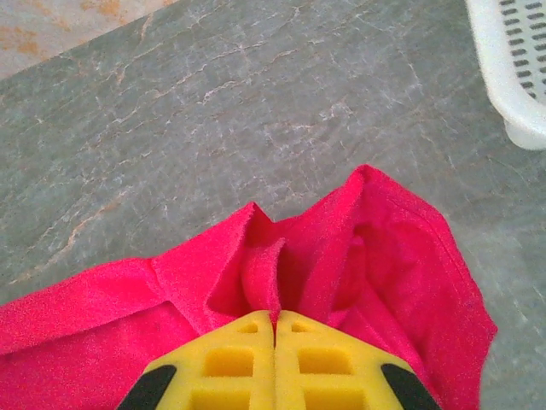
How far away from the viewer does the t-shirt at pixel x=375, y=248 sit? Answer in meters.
0.236
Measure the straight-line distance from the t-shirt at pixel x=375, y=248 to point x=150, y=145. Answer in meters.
0.261
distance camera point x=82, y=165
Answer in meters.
0.393
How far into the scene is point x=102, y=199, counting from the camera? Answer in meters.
0.367
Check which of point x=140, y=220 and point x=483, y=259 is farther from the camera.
point x=140, y=220
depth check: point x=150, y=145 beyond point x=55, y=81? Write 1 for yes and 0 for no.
0
